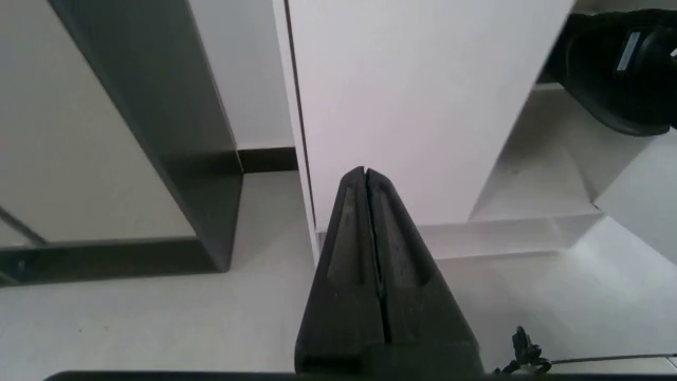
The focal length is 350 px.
| the point at <215, 203> depth (cm) | 59 |
| closest to lens, the point at <256, 216> or the point at <462, 141> | point at <462, 141> |
| which farther the point at <131, 361> vs the point at <128, 57> | point at <131, 361> |
| front-most of the point at <215, 34>, the point at <485, 60> | point at <485, 60> |
